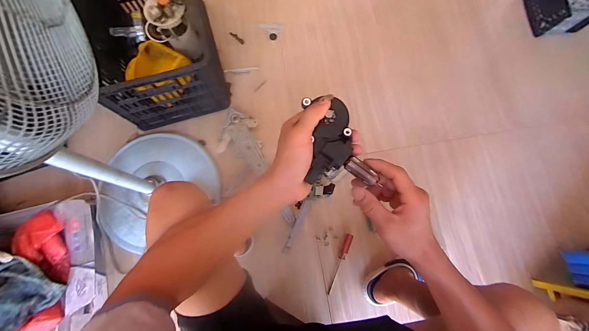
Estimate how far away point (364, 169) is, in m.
0.336
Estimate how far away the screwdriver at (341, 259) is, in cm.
86.1
